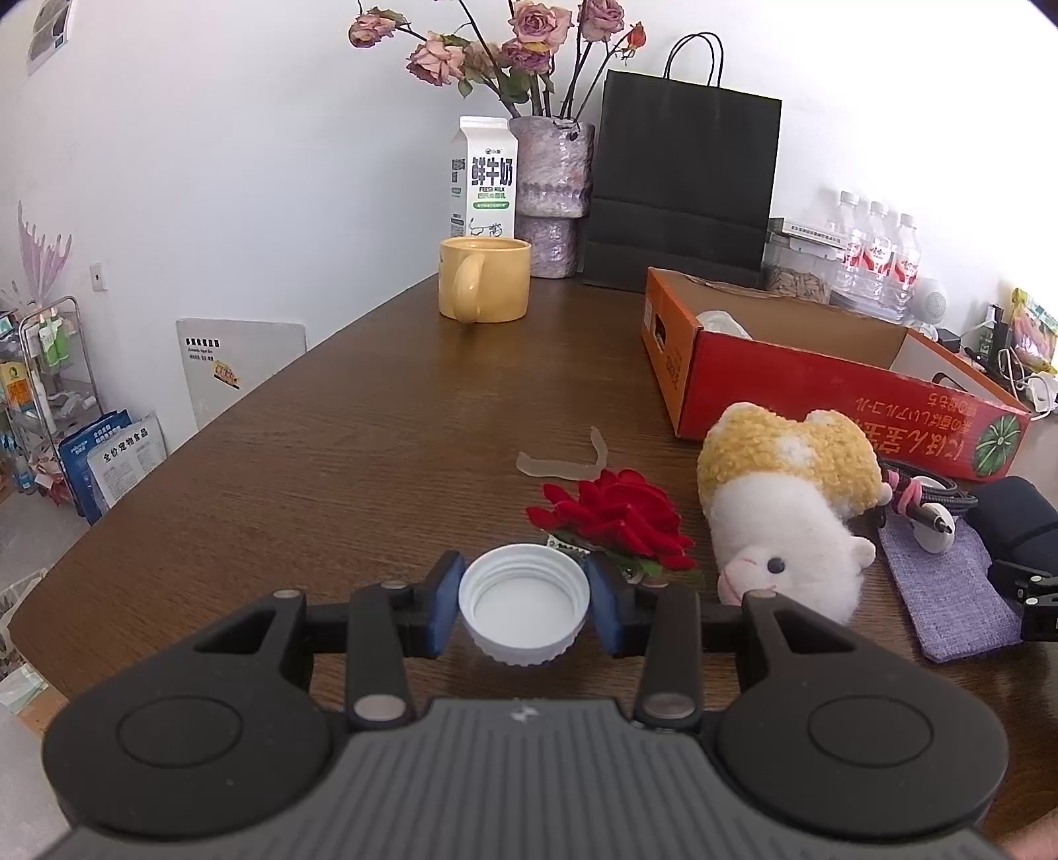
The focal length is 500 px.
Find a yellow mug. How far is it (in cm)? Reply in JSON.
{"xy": [483, 276], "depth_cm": 45.4}
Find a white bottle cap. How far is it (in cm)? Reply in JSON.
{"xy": [523, 595], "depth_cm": 13.3}
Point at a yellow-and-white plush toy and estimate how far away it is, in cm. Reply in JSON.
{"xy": [780, 481], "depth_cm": 18.3}
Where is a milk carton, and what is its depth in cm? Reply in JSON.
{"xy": [483, 147], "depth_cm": 55.9}
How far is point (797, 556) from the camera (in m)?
0.155
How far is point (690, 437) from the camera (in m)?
0.293
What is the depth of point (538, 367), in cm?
39.2
